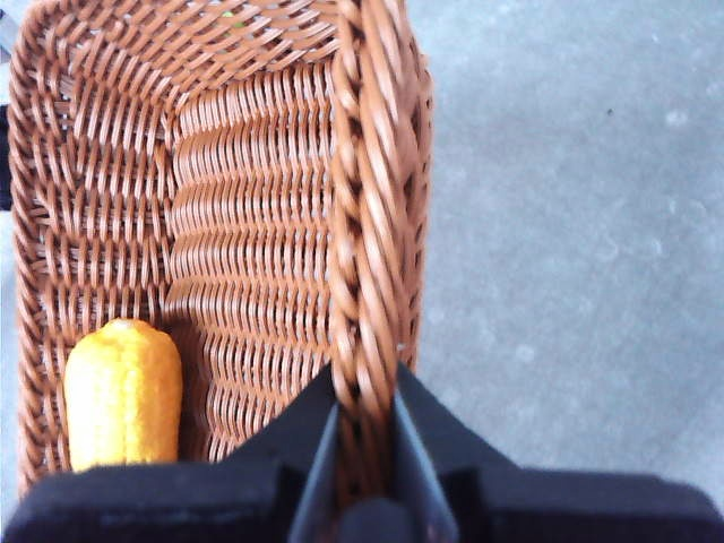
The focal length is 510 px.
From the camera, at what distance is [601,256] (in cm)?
32.4

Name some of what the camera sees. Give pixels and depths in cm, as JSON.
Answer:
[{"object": "yellow vegetable", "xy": [123, 391], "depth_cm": 20.8}, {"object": "basket", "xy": [373, 214], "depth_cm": 11.0}]

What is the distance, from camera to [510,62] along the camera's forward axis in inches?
15.07

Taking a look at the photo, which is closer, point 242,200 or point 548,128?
point 242,200

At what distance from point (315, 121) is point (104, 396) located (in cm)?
13.9

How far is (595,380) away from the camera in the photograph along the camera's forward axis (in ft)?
1.000

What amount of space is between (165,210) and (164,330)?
61 millimetres

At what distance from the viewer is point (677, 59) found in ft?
1.129

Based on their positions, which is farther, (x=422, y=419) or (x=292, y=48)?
(x=292, y=48)

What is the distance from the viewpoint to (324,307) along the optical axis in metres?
0.190

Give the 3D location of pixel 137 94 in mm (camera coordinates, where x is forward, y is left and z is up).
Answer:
(247, 112, 84)

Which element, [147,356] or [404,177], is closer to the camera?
[404,177]

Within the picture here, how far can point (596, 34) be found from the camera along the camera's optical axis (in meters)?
0.367

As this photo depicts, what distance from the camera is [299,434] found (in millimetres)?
89

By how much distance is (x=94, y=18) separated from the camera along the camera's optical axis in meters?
0.217

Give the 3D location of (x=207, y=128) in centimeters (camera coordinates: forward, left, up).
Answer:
(24.4, 7.8, 6.8)

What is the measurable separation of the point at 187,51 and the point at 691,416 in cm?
31.9

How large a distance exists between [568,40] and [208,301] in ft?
1.039
